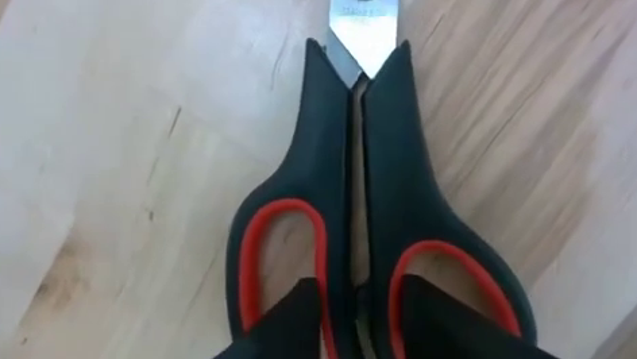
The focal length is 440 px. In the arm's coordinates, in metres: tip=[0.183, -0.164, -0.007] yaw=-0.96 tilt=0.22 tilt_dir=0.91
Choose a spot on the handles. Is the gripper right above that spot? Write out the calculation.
Handles: at (336, 230)
Going straight down, the gripper lands at: (359, 295)
Offset right in the image ~ -0.006 m
Offset up in the image ~ 0.018 m
Image right, in the arm's axes = (cos(yaw), sin(yaw)) = (cos(-0.96), sin(-0.96)) = (0.574, -0.819)
Image up, in the arm's axes = (-sin(yaw), cos(yaw)) = (0.819, 0.574)
Move = offset right * image right + offset up * image up = -0.006 * (0.574, -0.819) + 0.018 * (0.819, 0.574) = (0.011, 0.015) m
New position = tip + move = (0.183, -0.164) + (0.011, 0.015) = (0.194, -0.149) m
Length of the move = sqrt(0.011**2 + 0.015**2) = 0.019 m
Lined up (within 0.02 m)? 0.019 < 0.02, so yes
